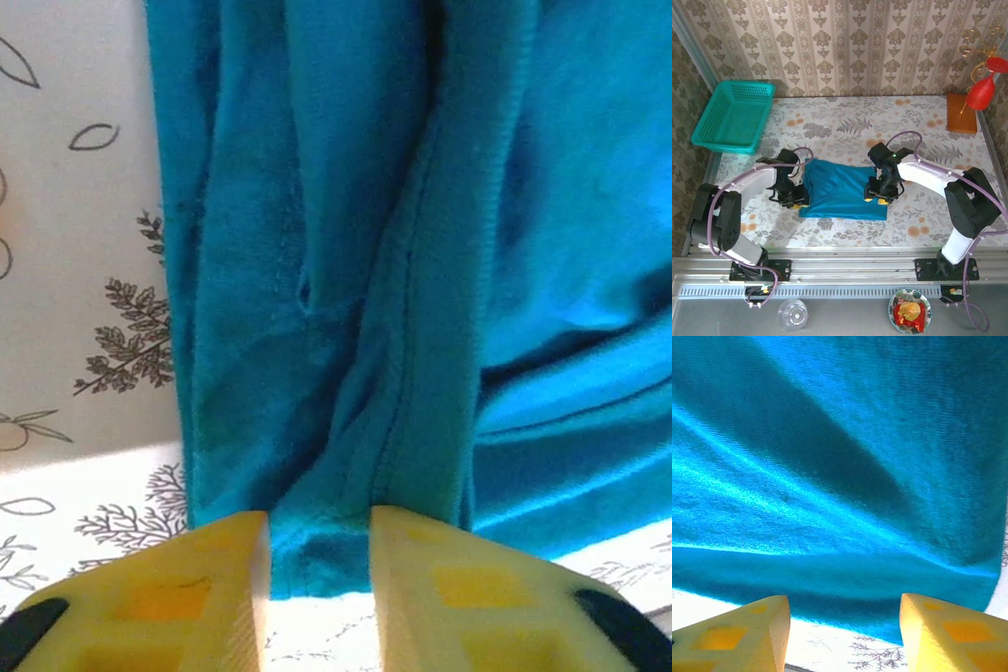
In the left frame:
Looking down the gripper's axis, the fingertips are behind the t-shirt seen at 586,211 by 0.016 m.
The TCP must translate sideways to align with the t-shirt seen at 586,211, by 0.042 m to the right.
